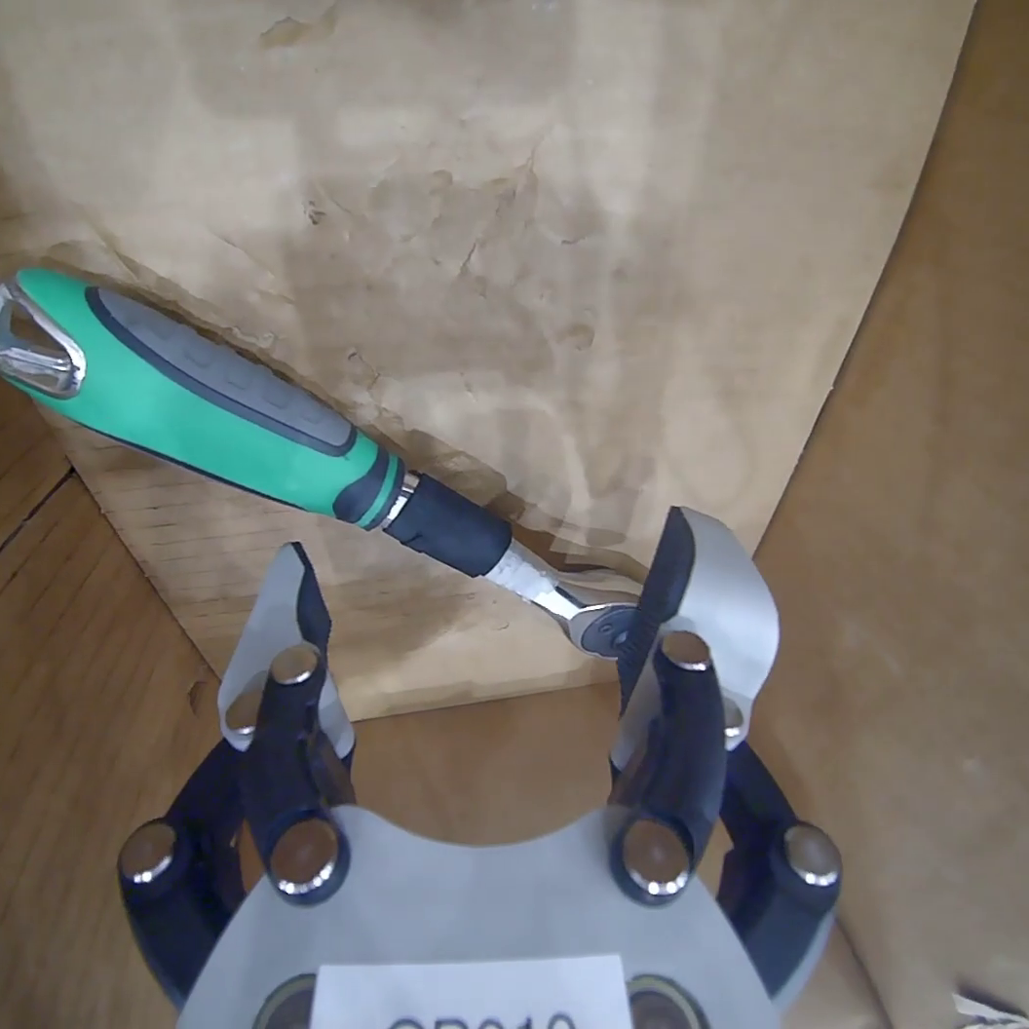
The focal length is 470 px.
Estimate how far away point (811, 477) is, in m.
0.161
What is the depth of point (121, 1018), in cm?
11.1
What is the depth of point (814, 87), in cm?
9.1
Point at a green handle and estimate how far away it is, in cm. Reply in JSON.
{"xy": [137, 376], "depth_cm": 9.1}
